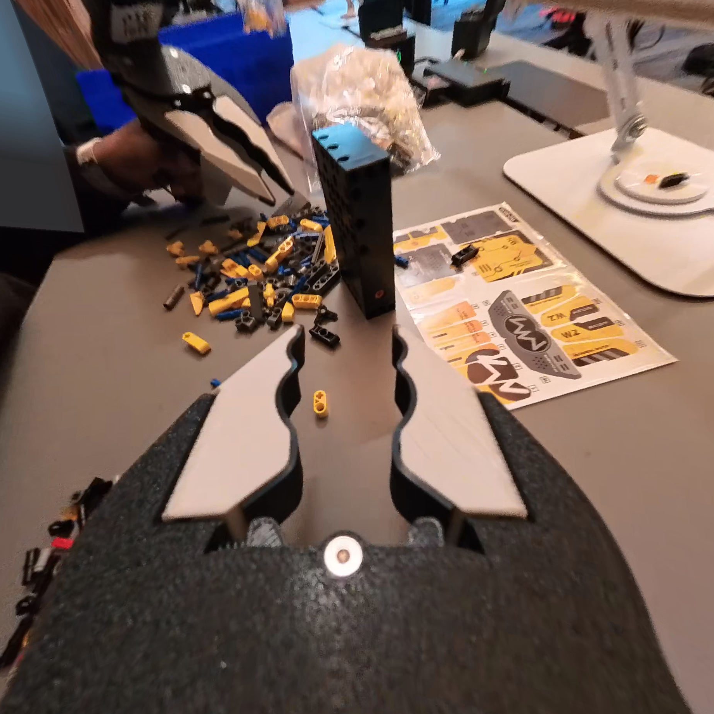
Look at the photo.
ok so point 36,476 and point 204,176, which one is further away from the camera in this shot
Point 204,176

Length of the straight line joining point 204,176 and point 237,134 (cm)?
~4.9cm

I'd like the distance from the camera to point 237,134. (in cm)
~28.6cm

